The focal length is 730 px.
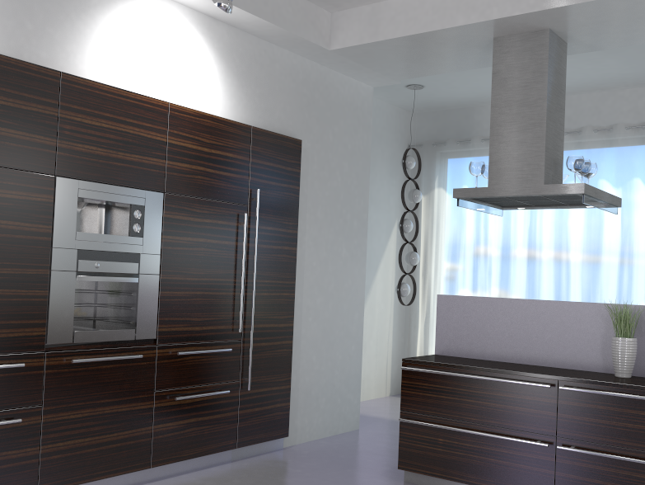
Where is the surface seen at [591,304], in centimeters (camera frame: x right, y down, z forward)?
(176, 41, 475)

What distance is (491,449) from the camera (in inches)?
181

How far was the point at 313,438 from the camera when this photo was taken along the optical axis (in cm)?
620

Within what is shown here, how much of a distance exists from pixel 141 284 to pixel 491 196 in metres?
2.54

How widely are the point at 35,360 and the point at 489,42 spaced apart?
12.6ft

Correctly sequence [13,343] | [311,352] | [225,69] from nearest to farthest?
[13,343]
[225,69]
[311,352]

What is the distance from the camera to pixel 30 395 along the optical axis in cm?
407

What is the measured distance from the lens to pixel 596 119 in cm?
781

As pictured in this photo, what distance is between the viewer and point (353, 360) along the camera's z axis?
668 cm

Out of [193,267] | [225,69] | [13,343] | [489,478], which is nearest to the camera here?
[13,343]

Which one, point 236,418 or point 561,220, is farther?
point 561,220

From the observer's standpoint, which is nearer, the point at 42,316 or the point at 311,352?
the point at 42,316

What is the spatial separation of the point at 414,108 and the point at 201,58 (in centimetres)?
426

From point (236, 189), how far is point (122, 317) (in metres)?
1.32

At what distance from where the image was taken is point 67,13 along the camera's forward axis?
4.32m

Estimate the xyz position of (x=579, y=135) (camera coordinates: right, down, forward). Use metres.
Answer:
(2.77, -1.15, 7.84)

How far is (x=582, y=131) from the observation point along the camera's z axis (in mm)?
7778

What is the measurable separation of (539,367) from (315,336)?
2053 millimetres

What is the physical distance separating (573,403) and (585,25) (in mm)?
2580

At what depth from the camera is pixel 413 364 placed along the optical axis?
16.4 ft

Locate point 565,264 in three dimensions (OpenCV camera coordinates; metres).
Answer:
(2.62, 0.24, 7.84)

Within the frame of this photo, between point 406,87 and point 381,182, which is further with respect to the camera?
point 381,182

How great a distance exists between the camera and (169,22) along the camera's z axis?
4939 millimetres
